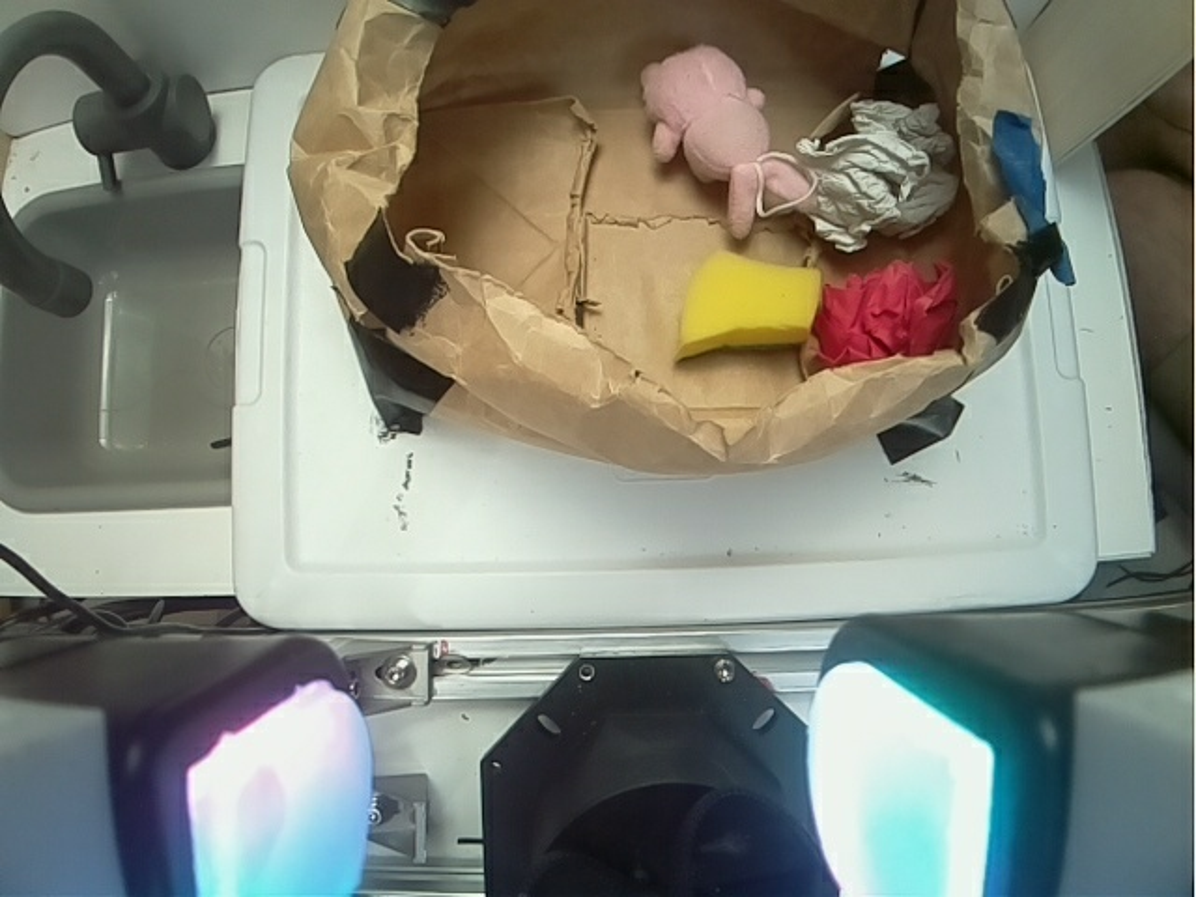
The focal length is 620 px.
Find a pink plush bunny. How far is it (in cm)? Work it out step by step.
Pixel: (703, 107)
Edges: (671, 57), (758, 214)
Apparent size = √((758 − 671)² + (214 − 57)²) = 179 px
Real size ≈ 7.9 cm
Depth = focal length × real size ÷ apparent size = 620 × 7.9 ÷ 179 = 27.4 cm
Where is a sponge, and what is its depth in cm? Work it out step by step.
Pixel: (744, 303)
Edges: (686, 302), (809, 326)
Apparent size = √((809 − 686)² + (326 − 302)²) = 125 px
Real size ≈ 5.1 cm
Depth = focal length × real size ÷ apparent size = 620 × 5.1 ÷ 125 = 25.3 cm
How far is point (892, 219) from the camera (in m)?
0.245
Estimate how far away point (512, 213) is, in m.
0.292
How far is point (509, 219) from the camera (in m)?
0.292
